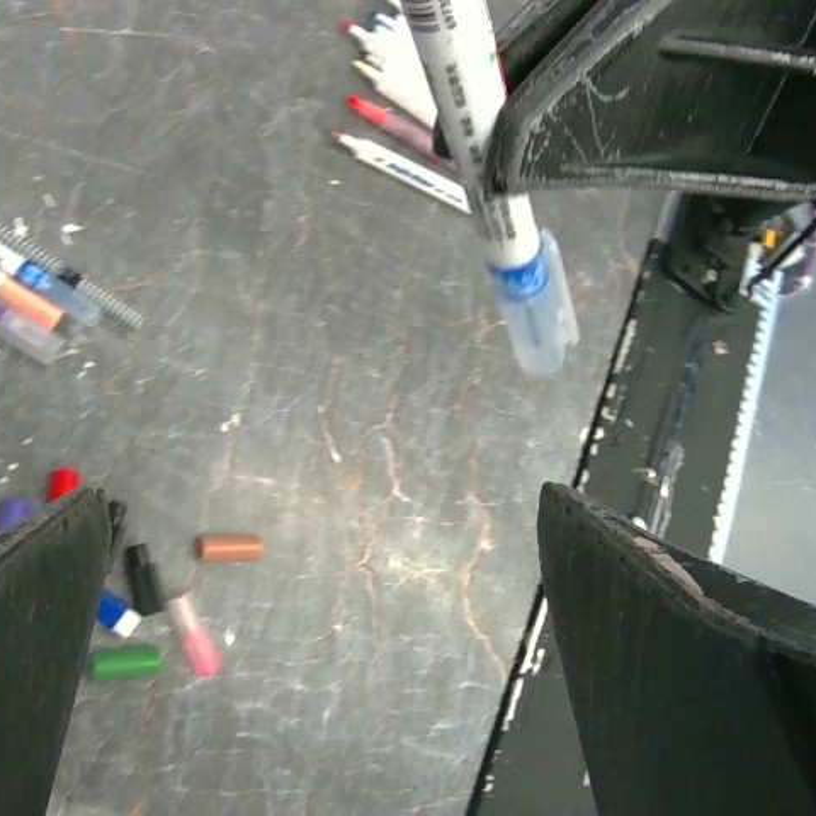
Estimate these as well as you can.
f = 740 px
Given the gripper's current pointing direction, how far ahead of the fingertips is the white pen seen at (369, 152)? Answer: About 33.3 centimetres, forward only.
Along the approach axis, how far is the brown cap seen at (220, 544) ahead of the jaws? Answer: 9.8 centimetres ahead.
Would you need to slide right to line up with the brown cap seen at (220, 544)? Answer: No.
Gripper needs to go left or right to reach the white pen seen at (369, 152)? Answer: Right, as far as I can tell.
